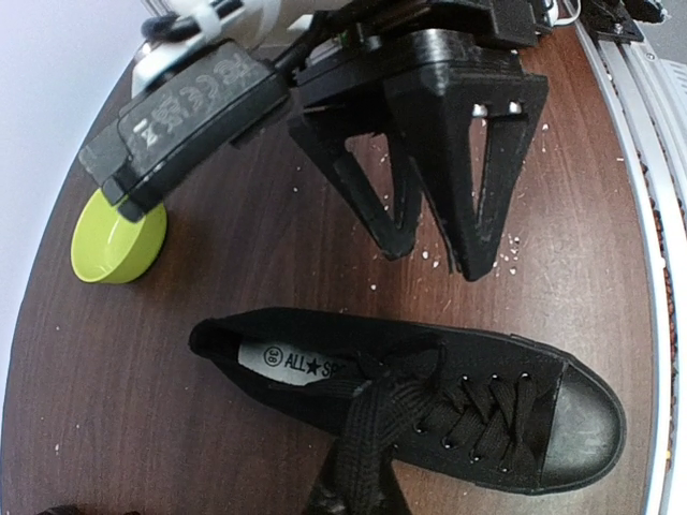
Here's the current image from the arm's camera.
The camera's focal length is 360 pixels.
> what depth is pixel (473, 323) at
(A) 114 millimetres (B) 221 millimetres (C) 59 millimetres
B
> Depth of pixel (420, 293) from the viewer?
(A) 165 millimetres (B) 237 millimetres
B
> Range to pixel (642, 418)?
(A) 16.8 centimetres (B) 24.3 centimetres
A
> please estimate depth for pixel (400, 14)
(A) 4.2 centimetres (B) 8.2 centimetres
B
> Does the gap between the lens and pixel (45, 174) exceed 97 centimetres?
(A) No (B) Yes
A
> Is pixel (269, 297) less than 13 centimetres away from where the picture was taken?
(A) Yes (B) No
B
